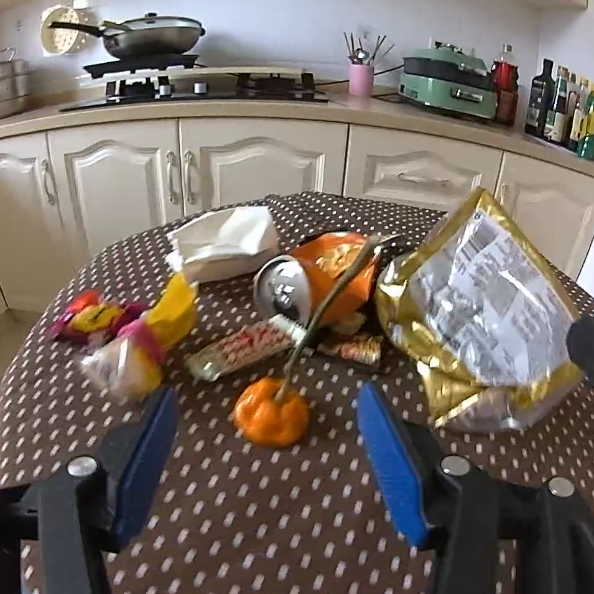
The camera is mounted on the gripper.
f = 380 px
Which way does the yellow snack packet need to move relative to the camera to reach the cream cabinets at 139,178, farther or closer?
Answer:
farther
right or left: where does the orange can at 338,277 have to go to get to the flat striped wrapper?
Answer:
left
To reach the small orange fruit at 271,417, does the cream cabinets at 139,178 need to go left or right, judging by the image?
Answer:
right
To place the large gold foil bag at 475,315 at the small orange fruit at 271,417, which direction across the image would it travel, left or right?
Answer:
left
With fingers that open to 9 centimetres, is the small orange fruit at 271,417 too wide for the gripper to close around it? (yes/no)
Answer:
No.
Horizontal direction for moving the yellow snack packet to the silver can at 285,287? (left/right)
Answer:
right
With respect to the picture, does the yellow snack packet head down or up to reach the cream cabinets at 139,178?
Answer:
up
